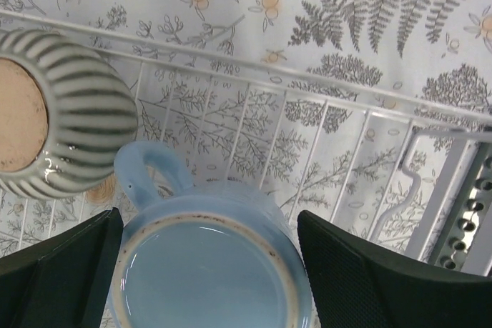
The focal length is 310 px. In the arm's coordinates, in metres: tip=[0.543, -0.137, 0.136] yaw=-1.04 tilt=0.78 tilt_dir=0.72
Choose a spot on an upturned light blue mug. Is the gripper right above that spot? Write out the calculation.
Upturned light blue mug: pixel (208, 286)
Spot straight below the gripper: (207, 213)
Offset right in the picture ≈ 0.003 m
Offset up in the picture ≈ -0.029 m
Picture right, in the arm's axes = (cos(yaw), sin(yaw)) = (cos(-1.04), sin(-1.04)) = (0.506, -0.862)
Picture up, in the arm's axes = (-sin(yaw), cos(yaw)) = (0.862, 0.506)
Move = offset right × picture right + offset up × picture up = 0.003 × (0.506, -0.862) + (-0.029) × (0.862, 0.506) = (-0.023, -0.017) m
New position = tip + move = (0.543, -0.137) + (-0.023, -0.017) = (0.520, -0.154) m
Distance to move = √((-0.023)² + (-0.017)²) = 0.029 m
Lined up (within 0.02 m)? 0.029 ≥ 0.02, so no
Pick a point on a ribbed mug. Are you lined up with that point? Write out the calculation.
Ribbed mug: pixel (51, 121)
Spot straight below the gripper: (207, 213)
Offset right in the picture ≈ -0.082 m
Offset up in the picture ≈ 0.044 m
Picture right, in the arm's axes = (cos(yaw), sin(yaw)) = (cos(-1.04), sin(-1.04)) = (0.506, -0.862)
Picture up, in the arm's axes = (-sin(yaw), cos(yaw)) = (0.862, 0.506)
Move = offset right × picture right + offset up × picture up = -0.082 × (0.506, -0.862) + 0.044 × (0.862, 0.506) = (-0.004, 0.093) m
New position = tip + move = (0.543, -0.137) + (-0.004, 0.093) = (0.539, -0.044) m
Distance to move = √((-0.004)² + 0.093²) = 0.093 m
Lined up (within 0.02 m)? 0.093 ≥ 0.02, so no
